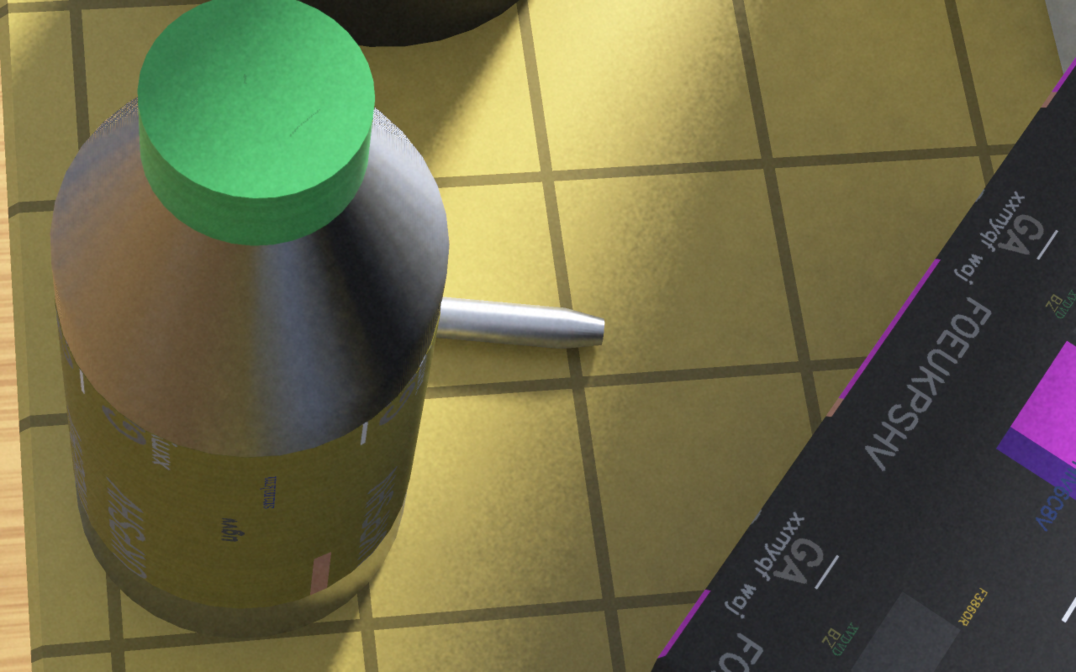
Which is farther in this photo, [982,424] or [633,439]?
[633,439]

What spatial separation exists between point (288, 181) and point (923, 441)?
4.65 inches

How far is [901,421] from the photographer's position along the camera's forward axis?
408mm

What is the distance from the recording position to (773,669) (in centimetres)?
38.9

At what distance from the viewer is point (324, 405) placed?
369 millimetres

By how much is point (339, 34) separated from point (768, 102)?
17.1 cm

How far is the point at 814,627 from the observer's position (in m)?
0.392

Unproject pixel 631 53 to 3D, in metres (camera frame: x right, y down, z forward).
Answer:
(0.018, -0.053, 0.506)

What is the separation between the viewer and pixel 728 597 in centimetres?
39.3

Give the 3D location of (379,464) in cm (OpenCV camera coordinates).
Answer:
(-2.4, 1.9, 40.4)

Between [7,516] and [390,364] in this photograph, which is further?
[7,516]

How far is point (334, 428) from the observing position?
1.240ft

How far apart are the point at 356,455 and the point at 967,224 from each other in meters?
0.105

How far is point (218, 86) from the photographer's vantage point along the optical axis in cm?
34.3

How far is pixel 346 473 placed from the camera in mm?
396

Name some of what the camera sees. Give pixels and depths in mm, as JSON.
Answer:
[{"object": "bottle", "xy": [246, 322], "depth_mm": 358}]

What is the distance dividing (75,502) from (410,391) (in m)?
0.090

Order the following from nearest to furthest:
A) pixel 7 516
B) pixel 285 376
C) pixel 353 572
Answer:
pixel 285 376 < pixel 353 572 < pixel 7 516
